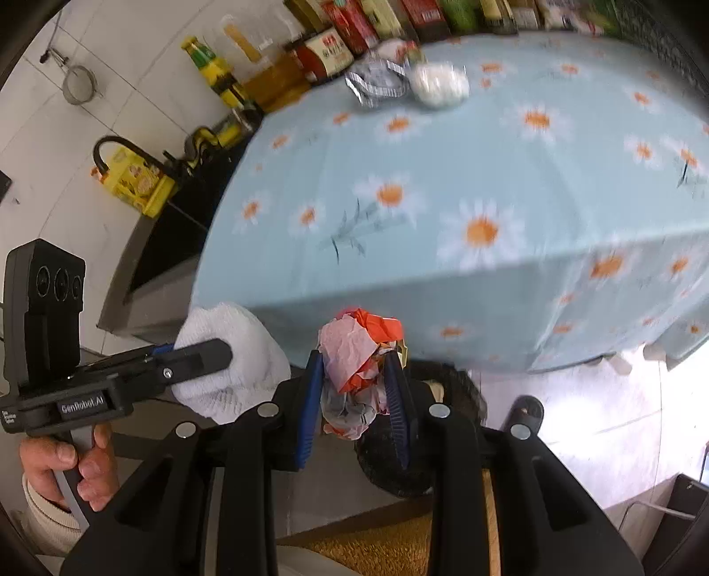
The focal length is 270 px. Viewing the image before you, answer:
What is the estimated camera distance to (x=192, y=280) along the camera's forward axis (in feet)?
0.997

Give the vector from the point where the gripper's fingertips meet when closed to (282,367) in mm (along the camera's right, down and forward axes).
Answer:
(-45, 10, 35)

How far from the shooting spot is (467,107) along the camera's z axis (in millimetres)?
196

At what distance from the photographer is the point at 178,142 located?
57.9cm

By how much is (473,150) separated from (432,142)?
0.130 ft

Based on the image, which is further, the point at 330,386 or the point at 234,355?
the point at 234,355

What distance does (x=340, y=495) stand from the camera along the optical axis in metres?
0.896

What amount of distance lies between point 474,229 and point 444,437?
12.5 cm

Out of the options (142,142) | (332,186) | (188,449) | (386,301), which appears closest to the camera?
(188,449)

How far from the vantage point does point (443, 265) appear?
0.498ft

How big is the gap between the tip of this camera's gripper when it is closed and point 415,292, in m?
0.072

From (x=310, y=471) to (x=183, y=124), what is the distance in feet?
4.393

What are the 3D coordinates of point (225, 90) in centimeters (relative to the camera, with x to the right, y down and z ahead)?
(-26.2, -42.4, 40.3)

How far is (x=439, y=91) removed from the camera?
0.599 feet

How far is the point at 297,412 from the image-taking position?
7.9cm

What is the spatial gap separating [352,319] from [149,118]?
0.833 meters

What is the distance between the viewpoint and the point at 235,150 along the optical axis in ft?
1.611

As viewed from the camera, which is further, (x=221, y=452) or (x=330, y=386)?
(x=330, y=386)

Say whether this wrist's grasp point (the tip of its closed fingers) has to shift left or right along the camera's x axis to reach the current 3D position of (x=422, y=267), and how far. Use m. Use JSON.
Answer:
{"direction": "right", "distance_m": 0.042}

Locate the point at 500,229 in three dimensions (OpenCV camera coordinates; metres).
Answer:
(0.089, -0.038, 0.141)

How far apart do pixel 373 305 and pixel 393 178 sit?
0.101 metres

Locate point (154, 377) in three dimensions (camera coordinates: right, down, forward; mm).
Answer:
(-99, 42, 106)

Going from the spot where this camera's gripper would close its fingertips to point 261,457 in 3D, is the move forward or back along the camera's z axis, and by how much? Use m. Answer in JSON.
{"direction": "back", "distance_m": 0.070}

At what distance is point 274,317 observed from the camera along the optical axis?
0.240 metres

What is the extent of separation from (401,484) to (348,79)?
597 mm

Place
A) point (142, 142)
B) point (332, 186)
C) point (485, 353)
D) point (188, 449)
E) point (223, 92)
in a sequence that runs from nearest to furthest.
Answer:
point (188, 449) < point (332, 186) < point (485, 353) < point (223, 92) < point (142, 142)

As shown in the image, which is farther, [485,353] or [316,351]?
[485,353]
